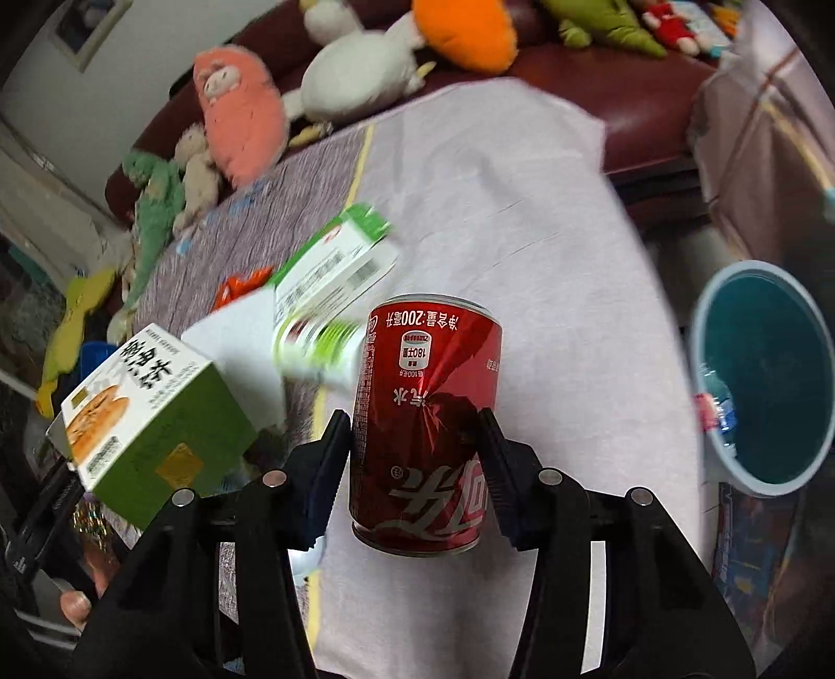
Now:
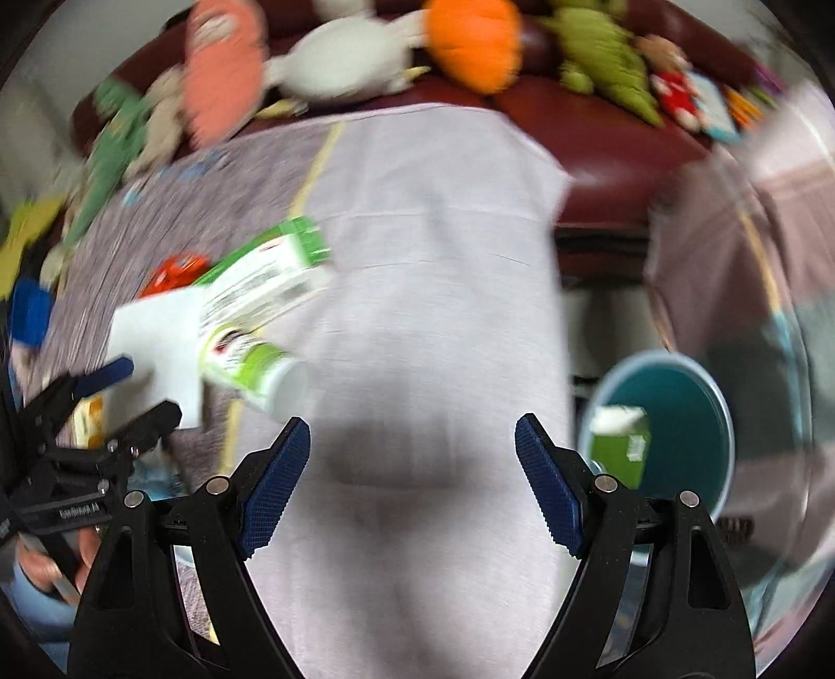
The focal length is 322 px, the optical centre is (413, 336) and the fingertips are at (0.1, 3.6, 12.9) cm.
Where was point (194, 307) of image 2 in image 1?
[264, 308]
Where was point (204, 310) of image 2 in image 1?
[275, 309]
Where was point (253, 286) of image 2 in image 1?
[321, 275]
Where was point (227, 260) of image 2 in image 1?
[290, 261]
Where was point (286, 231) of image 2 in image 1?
[344, 219]
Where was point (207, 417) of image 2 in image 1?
[291, 414]
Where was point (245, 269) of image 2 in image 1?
[309, 263]
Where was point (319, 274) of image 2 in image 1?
[385, 250]
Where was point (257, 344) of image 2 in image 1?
[333, 321]
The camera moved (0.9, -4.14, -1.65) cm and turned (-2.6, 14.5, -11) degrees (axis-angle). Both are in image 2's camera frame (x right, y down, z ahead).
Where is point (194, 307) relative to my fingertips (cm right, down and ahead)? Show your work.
Same point in image 1: (264, 308)
Lens distortion: noticeable, but triangulation still works here
With the camera's turn undone = (264, 308) rotated by (2.6, -14.5, 11) degrees = (160, 245)
Shift in y = 245 - 307 = -62 px
Pixels from centre = 245 - 336 = -91 px
Depth = (focal length × move down - pixels from centre × move ahead) / shift = (322 × (-4.14) - (-91) × (-1.65)) / (-62) = (-1333.08 - 150.15) / (-62) = -1483.23 / (-62) = 23.9 cm
Right of the camera ≈ -19.6 cm
Down from the camera ≈ -2.6 cm
From the fingertips = (right, down, depth) - fingertips = (-19.6, -2.6, 23.9) - (0.1, 3.6, 12.9) = (-19.7, -6.2, 11.0) cm
Between the fingers? no
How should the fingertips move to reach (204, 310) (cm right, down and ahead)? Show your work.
Same point in image 1: (275, 309)
Lens distortion: noticeable, but triangulation still works here
With the camera's turn undone = (275, 309) rotated by (2.6, -14.5, 11) degrees = (174, 250)
Shift in y = 250 - 310 = -60 px
Pixels from centre = 250 - 336 = -86 px
Depth = (focal length × move down - pixels from centre × move ahead) / shift = (322 × (-4.14) - (-86) × (-1.65)) / (-60) = (-1333.08 - 141.9) / (-60) = -1474.98 / (-60) = 24.6 cm
Right of the camera ≈ -19.0 cm
Down from the camera ≈ -2.3 cm
From the fingertips = (right, down, depth) - fingertips = (-19.0, -2.3, 24.6) - (0.1, 3.6, 12.9) = (-19.1, -5.9, 11.7) cm
Between the fingers? no
